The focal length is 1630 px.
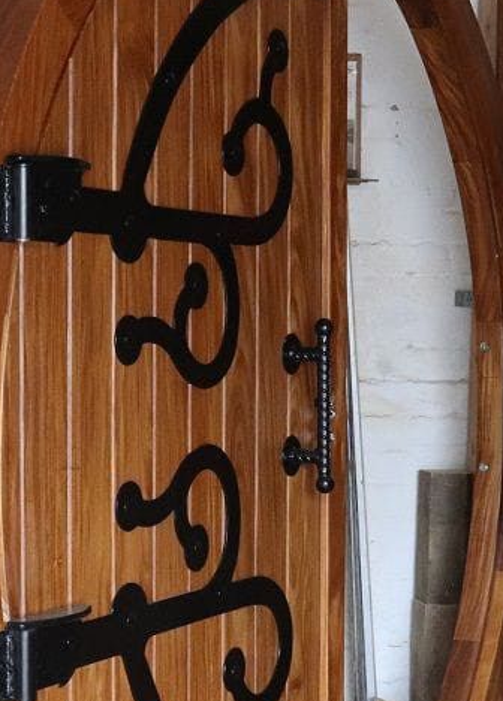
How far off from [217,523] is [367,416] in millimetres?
1539

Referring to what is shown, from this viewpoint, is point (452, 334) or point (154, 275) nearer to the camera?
point (154, 275)

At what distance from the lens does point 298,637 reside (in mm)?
2744

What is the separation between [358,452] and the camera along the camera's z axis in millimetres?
3922

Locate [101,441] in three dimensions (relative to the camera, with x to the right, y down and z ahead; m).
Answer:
(-0.20, 0.12, 2.22)

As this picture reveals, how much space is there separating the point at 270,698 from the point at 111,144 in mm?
969

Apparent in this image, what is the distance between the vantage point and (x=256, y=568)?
2.62m

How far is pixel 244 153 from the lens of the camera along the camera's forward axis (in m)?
2.57

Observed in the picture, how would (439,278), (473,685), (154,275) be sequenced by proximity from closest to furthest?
(154,275)
(473,685)
(439,278)

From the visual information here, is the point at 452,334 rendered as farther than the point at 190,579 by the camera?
Yes

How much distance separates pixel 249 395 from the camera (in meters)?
2.58

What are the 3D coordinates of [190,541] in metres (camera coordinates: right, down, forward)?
(-0.09, 0.29, 2.44)

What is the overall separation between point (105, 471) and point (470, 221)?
1.45 metres

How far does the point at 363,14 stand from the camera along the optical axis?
3.99 meters

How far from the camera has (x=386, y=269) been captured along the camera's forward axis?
4.00m

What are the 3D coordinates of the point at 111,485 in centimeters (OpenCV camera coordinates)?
(-19, 19, 225)

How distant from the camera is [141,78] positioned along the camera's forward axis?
229 cm

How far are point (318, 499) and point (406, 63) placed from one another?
61.8 inches

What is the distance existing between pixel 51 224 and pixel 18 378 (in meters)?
0.20

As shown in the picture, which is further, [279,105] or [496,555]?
[496,555]

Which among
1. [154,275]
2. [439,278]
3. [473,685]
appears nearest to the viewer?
[154,275]

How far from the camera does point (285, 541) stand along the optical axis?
8.83ft

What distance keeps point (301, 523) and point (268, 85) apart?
0.73m
